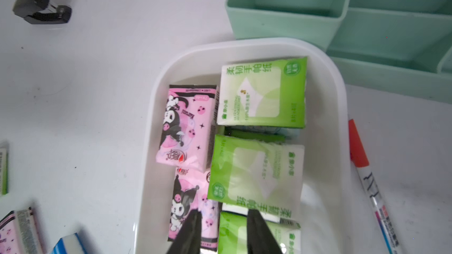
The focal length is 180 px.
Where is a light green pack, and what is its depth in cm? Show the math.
Pixel: (262, 97)
Endpoints: (220, 90), (304, 92)
Apparent span = √((304 - 220)² + (92 - 90)²) = 84 px
Actual span ≈ 6.7 cm
Distance = focal length · actual span / apparent span = 180 · 6.7 / 84 = 14.4 cm
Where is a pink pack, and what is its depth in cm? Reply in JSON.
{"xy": [186, 147], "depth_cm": 15.5}
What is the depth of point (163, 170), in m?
0.175
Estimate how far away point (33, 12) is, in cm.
30.5
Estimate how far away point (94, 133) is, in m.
0.262
